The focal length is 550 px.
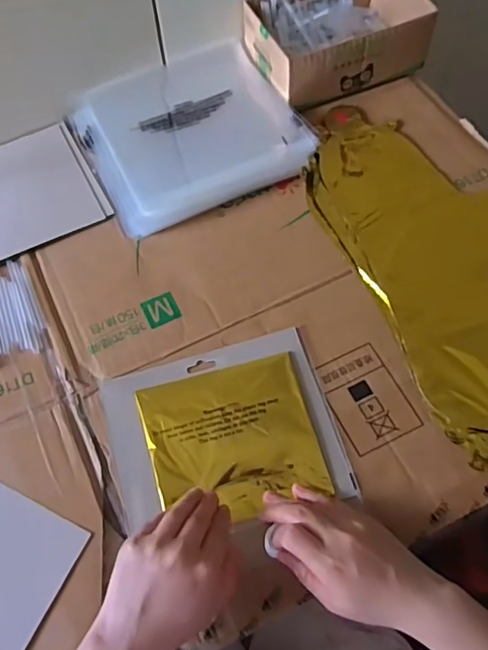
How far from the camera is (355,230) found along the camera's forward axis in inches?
23.11

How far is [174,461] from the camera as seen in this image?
1.562ft

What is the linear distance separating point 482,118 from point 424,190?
3.243 ft

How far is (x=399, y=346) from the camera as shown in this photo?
0.528 m

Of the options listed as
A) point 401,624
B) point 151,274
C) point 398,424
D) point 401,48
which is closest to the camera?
point 401,624

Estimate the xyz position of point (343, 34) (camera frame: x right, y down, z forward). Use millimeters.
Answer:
(118, -349, 694)

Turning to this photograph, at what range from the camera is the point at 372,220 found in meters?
0.592

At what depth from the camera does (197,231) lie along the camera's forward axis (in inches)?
23.59

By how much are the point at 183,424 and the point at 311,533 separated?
147mm

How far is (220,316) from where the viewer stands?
54.8 centimetres

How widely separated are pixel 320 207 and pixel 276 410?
0.235 metres

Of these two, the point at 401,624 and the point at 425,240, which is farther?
the point at 425,240

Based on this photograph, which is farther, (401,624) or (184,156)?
(184,156)

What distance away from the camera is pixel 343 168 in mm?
629

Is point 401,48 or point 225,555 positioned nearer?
point 225,555

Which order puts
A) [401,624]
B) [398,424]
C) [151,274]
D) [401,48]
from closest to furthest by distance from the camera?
[401,624] → [398,424] → [151,274] → [401,48]

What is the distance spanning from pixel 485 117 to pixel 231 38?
0.952 metres

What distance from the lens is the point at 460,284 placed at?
1.839 feet

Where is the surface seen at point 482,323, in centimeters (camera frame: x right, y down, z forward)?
(22.8, 0.0, 54.6)

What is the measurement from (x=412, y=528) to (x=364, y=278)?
0.238m

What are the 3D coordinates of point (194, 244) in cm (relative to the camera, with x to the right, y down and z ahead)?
(-5.3, -8.5, 59.2)

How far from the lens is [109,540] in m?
0.456

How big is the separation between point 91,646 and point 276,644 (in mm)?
268
